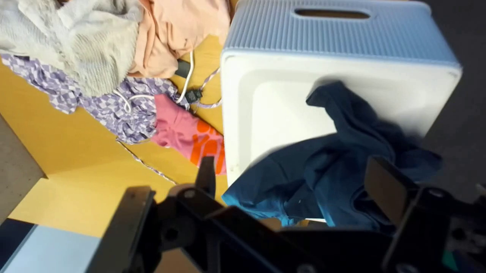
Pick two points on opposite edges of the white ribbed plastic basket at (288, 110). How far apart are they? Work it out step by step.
True size ~ 26.9 cm
Opposite edges: (222, 94), (461, 77)
Size in the image = sqrt((461 - 222)**2 + (94 - 77)**2) = 240 px
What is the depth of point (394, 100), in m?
0.331
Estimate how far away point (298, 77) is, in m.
0.336
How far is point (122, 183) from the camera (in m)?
0.899
